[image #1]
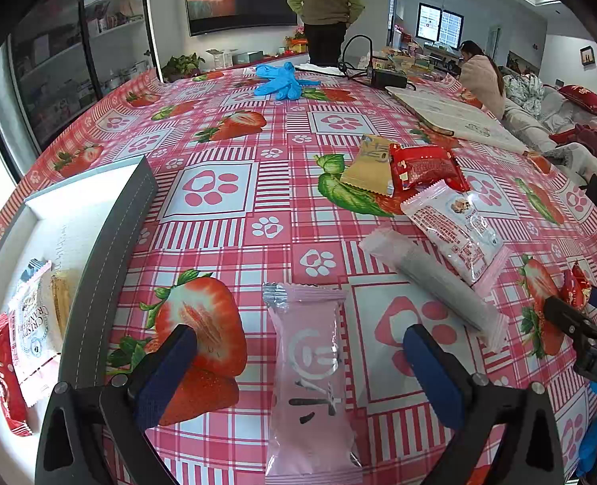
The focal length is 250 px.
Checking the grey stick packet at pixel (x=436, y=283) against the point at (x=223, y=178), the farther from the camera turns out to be the point at (x=223, y=178).
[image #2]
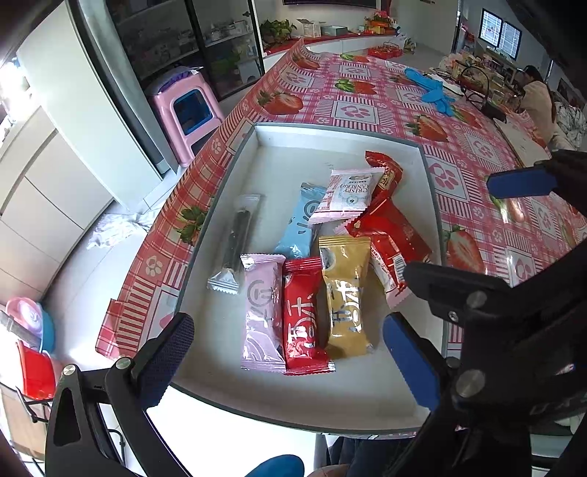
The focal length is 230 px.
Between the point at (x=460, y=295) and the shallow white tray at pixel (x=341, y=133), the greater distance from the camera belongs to the shallow white tray at pixel (x=341, y=133).
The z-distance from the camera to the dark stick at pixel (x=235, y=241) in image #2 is 7.8 inches.
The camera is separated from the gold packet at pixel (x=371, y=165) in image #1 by 6.9 inches.
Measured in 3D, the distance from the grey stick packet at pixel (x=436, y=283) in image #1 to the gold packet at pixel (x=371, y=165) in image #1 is 4.0 inches.
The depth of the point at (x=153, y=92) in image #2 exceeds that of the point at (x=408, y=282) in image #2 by 24.6 inches.
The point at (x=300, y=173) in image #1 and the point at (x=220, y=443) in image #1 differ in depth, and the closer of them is the point at (x=220, y=443) in image #1.
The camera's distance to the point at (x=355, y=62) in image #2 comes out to 17.0 inches.
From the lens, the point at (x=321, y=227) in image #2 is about 8.3 inches away.
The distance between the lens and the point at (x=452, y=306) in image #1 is 4.5 inches.
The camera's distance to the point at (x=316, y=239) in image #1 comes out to 5.8 inches.
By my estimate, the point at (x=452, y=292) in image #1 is 4.5 inches from the camera.
